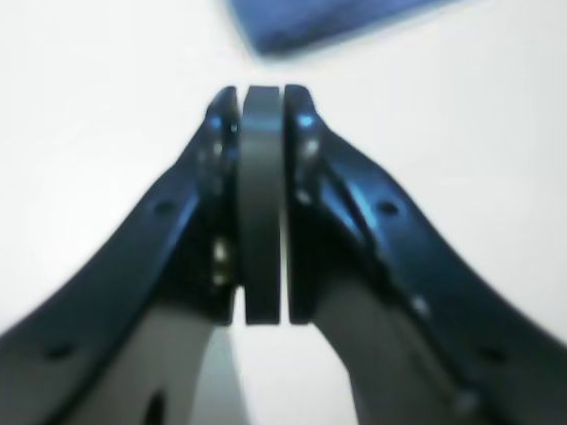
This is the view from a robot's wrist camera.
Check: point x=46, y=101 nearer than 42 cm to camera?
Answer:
yes
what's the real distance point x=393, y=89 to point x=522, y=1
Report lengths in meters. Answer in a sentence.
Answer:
Going straight from point x=393, y=89 to point x=522, y=1 covers 0.113 m.
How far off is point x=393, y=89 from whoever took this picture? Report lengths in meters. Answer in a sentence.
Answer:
Along the camera's viewing axis, point x=393, y=89 is 0.235 m out.
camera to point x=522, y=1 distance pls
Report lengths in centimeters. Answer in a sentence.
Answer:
The depth of point x=522, y=1 is 28.7 cm.
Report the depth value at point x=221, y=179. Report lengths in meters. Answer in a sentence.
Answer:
The camera is separated from point x=221, y=179 by 0.095 m.
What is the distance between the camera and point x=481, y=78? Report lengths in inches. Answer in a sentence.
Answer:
Measured from the camera, point x=481, y=78 is 10.0 in away.
